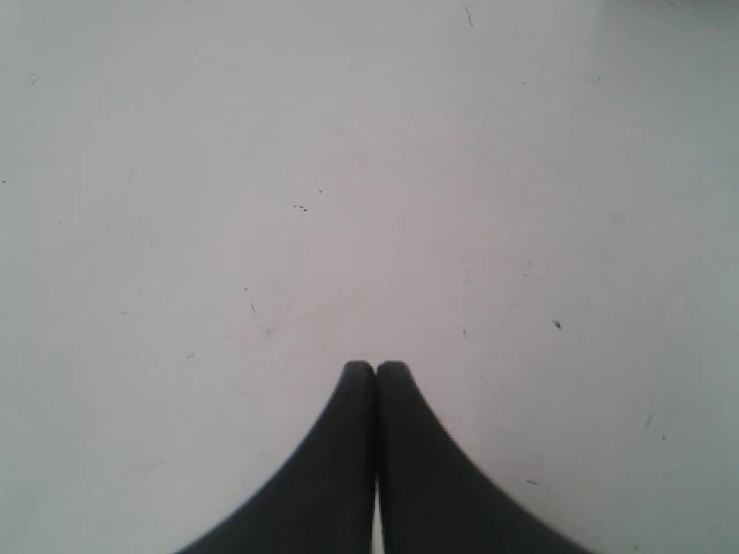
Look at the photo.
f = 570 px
### Say whether pixel 478,507 sits closer to the lens than pixel 323,270 does. Reply YES or NO.
YES.

### Give me the depth of pixel 698,391. Measure in cm. No need to be exact.
25 cm.

### What's the distance to pixel 679,90 from the camera position? Measure in cm. No need to be exact.
37 cm.

### how far is pixel 679,90 from pixel 207,492 in real life
Measure in cm. No need to be exact.
36 cm.

### Compare the depth of pixel 207,492 and pixel 27,107. Which is farther?
Pixel 27,107.

